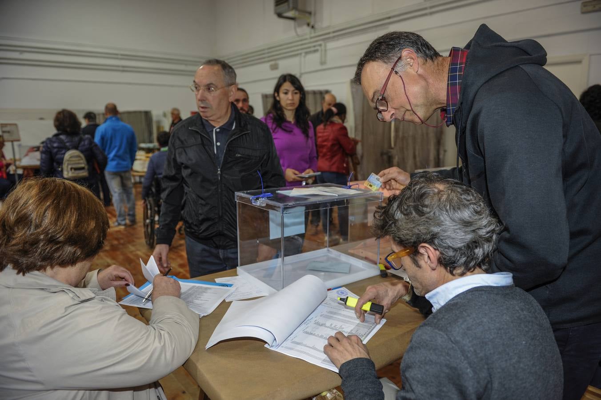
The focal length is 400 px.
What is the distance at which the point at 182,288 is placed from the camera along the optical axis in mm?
1593

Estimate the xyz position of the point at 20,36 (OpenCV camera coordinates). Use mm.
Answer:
(-5851, -3425, 8273)

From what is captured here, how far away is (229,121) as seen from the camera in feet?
7.60

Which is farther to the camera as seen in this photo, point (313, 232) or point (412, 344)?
point (313, 232)

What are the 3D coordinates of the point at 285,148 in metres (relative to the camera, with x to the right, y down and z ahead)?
(-0.13, -0.46, 3.55)

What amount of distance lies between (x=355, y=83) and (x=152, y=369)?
3.77 ft

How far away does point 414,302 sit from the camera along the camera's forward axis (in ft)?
4.53

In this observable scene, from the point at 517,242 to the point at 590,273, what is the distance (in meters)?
0.33

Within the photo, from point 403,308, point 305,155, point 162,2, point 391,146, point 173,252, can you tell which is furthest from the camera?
point 162,2

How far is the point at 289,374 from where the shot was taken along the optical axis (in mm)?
1034

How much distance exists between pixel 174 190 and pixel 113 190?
4.40m

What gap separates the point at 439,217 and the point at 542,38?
4572 mm

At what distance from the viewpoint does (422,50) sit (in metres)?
1.25

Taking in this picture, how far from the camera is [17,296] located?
943 mm

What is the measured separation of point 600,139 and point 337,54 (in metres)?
6.62

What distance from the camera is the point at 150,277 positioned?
4.76 feet

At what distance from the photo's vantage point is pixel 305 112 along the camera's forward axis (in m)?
3.60

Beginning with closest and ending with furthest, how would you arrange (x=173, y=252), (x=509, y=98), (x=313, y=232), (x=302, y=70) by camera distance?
1. (x=509, y=98)
2. (x=313, y=232)
3. (x=173, y=252)
4. (x=302, y=70)

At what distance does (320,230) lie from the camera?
201cm

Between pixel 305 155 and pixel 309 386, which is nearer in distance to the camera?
pixel 309 386

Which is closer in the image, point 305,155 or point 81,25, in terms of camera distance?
point 305,155

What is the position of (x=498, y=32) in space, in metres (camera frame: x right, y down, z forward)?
(2.43, -2.06, 4.88)

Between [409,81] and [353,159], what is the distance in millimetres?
3962
